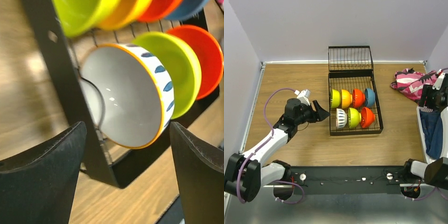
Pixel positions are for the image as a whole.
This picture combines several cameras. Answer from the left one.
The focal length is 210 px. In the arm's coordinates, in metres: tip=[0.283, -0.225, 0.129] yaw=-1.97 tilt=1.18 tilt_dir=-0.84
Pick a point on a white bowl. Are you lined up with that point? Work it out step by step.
White bowl: pixel (125, 101)
Going straight down, the gripper lands at: (95, 126)
Offset right in the picture ≈ 0.045 m
Offset up in the picture ≈ 0.027 m
Picture right, in the arm's axes = (cos(yaw), sin(yaw)) = (cos(-1.97), sin(-1.97)) = (-0.389, -0.921)
Picture up, in the arm's axes = (-sin(yaw), cos(yaw)) = (0.921, -0.389)
Move = offset right × picture right + offset up × picture up = 0.045 × (-0.389, -0.921) + 0.027 × (0.921, -0.389) = (0.007, -0.052) m
Target = tip + move = (0.283, -0.225) + (0.007, -0.052) = (0.290, -0.277) m
Distance to move = √(0.007² + (-0.052)²) = 0.052 m
Lined up (within 0.02 m)? 0.052 ≥ 0.02, so no
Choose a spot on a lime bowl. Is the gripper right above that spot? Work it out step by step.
Lime bowl: pixel (179, 73)
Going straight down, the gripper lands at: (95, 126)
Offset right in the picture ≈ 0.103 m
Offset up in the picture ≈ 0.062 m
Picture right, in the arm's axes = (cos(yaw), sin(yaw)) = (cos(-1.97), sin(-1.97)) = (-0.389, -0.921)
Picture up, in the arm's axes = (-sin(yaw), cos(yaw)) = (0.921, -0.389)
Move = offset right × picture right + offset up × picture up = 0.103 × (-0.389, -0.921) + 0.062 × (0.921, -0.389) = (0.017, -0.119) m
Target = tip + move = (0.283, -0.225) + (0.017, -0.119) = (0.300, -0.344) m
Distance to move = √(0.017² + (-0.119)²) = 0.120 m
Lined up (within 0.02 m)? 0.120 ≥ 0.02, so no
